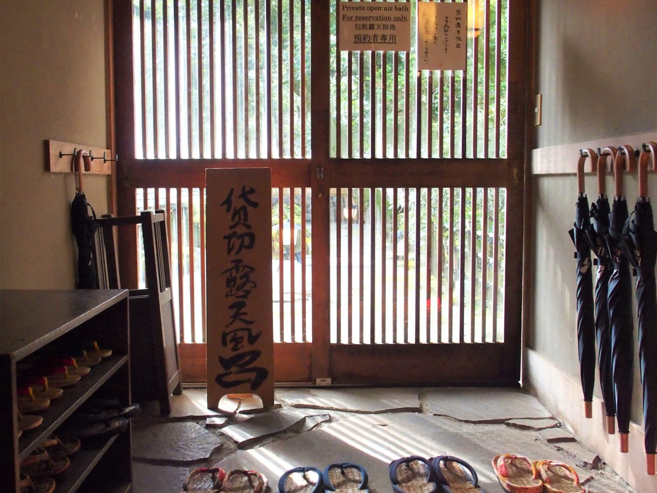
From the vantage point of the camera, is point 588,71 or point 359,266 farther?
point 359,266

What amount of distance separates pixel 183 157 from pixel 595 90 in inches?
88.0

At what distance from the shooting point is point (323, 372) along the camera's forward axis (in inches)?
138

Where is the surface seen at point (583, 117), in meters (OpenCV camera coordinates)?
(1.20, -0.61, 2.74)

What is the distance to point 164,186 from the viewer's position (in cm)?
344

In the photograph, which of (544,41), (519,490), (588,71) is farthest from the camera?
(544,41)

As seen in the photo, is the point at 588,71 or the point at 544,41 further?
the point at 544,41

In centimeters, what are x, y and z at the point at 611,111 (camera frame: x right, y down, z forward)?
(121, -58, 248)

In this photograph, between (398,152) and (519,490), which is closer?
(519,490)

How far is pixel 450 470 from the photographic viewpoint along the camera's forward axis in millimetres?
2402

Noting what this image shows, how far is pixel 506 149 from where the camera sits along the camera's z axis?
3.45 metres

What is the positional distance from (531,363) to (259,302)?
63.4 inches

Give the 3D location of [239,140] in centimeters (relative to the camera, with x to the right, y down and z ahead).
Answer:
(-53, -63, 345)

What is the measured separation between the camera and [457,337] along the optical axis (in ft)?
11.7

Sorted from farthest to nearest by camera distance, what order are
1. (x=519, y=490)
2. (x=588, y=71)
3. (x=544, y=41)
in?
(x=544, y=41), (x=588, y=71), (x=519, y=490)

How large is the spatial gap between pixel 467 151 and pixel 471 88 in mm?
376

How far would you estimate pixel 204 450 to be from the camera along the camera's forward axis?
8.69ft

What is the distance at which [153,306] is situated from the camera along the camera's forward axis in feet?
9.81

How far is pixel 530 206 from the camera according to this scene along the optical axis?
11.2 ft

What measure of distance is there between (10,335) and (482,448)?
2043 millimetres

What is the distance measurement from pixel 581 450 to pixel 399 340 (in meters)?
1.22

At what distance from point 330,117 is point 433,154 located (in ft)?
2.15

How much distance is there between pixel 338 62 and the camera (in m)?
3.39
